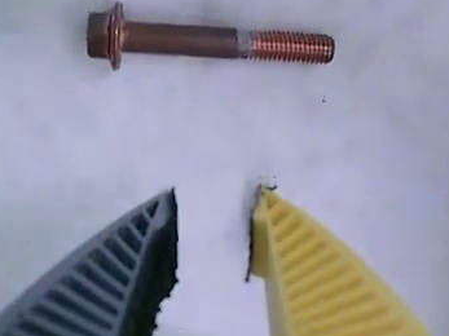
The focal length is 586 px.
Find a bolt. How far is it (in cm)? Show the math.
Location: (209, 42)
Opposite edges: (85, 36), (304, 31)
Span in the image = sqrt((304 - 85)**2 + (36 - 31)**2) = 219 px
Actual span ~ 6.4 cm
Depth = focal length * actual span / span in the image = 586 * 6.4 / 219 = 17.1 cm
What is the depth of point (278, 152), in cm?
19.5
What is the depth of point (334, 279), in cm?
10.2
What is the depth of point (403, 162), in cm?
19.7
